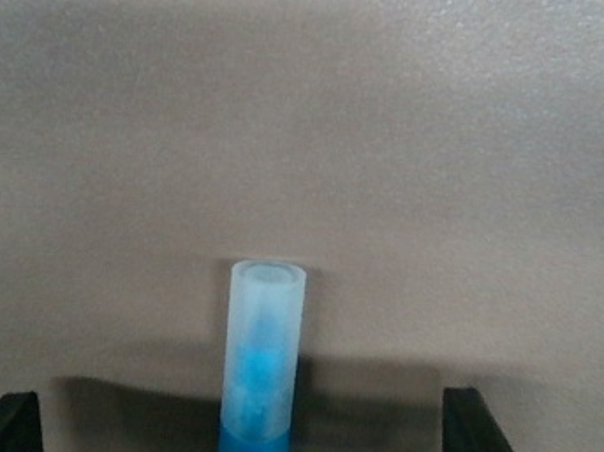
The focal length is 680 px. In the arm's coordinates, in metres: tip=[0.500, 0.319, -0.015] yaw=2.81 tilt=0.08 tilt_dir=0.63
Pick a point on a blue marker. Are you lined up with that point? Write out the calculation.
Blue marker: at (256, 435)
Where the gripper would land: (242, 401)
Offset right in the image ~ 0.006 m
Offset up in the image ~ 0.007 m, after correcting for the viewing angle (in raw pixels, the point is below the landing spot)
Image right, in the arm's axes = (cos(yaw), sin(yaw)) = (cos(2.81), sin(2.81)) = (-0.946, 0.326)
Image up, in the arm's axes = (-sin(yaw), cos(yaw)) = (-0.326, -0.946)
Move = offset right * image right + offset up * image up = 0.006 * (-0.946, 0.326) + 0.007 * (-0.326, -0.946) = (-0.008, -0.005) m
Goal = tip + move = (0.500, 0.319) + (-0.008, -0.005) = (0.492, 0.314) m
Distance to move = sqrt((-0.008)**2 + (-0.005)**2) = 0.009 m
Lined up (within 0.02 m)? 0.009 < 0.02, so yes
